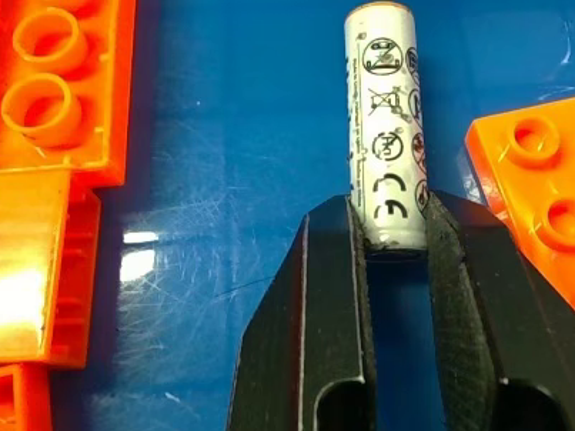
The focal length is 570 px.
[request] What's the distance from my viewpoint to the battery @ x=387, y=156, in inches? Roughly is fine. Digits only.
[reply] 4
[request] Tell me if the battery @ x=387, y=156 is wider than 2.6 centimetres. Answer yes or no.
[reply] no
